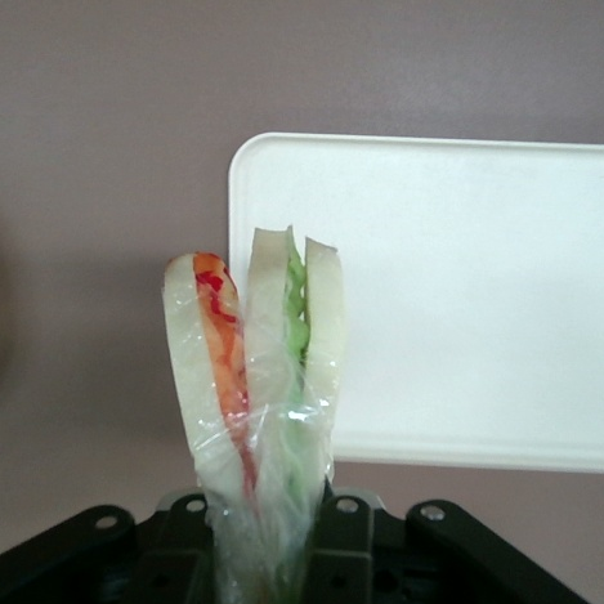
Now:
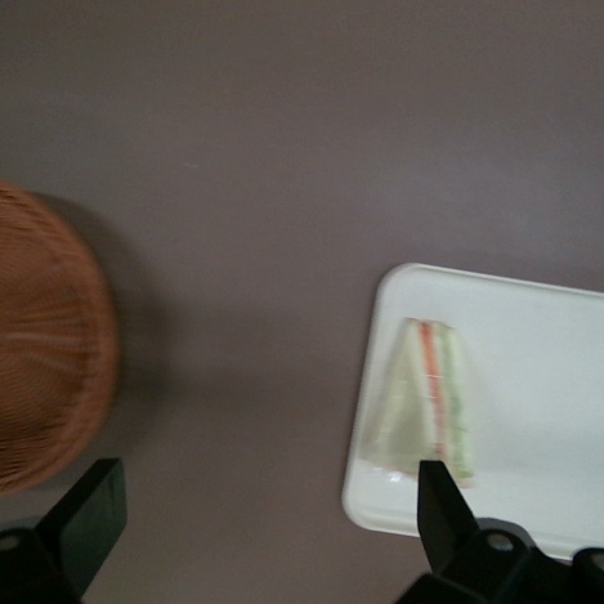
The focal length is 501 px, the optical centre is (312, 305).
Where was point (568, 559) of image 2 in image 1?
[496, 462]
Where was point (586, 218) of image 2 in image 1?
[479, 46]
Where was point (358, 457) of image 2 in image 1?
hidden
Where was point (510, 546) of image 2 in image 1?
on the gripper
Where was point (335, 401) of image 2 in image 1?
hidden
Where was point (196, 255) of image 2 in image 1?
[14, 158]
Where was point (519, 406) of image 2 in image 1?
[421, 294]
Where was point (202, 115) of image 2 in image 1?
out of view
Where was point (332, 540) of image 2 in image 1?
hidden
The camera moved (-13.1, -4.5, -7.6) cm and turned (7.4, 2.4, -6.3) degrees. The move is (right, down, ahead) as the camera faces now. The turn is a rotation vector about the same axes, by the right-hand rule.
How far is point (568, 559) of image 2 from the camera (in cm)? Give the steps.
Same point in image 1: (496, 462)
Lens distortion: small
With the camera's turn undone = (496, 462) rotated by (-7.4, -2.4, 6.3) degrees = (459, 553)
Disparity in x = 459 - 568 = -109 px
Pixels from centre = 459 - 312 = 147 px
Depth = (focal length · move right - pixels from centre · move ahead) / disparity = (501 · (-13.1) - 147 · (-7.6)) / (-109) = (-6563.1 - (-1117.2)) / (-109) = -5445.9 / (-109) = 50.0 cm
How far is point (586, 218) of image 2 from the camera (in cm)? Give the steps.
Same point in image 1: (479, 46)
Lens distortion: small
With the camera's turn undone = (479, 46) rotated by (-7.4, -2.4, 6.3) degrees = (470, 143)
Disparity in x = 470 - 586 = -116 px
Pixels from centre = 470 - 312 = 158 px
Depth = (focal length · move right - pixels from centre · move ahead) / disparity = (501 · (-13.1) - 158 · (-7.6)) / (-116) = (-6563.1 - (-1200.8)) / (-116) = -5362.3 / (-116) = 46.2 cm
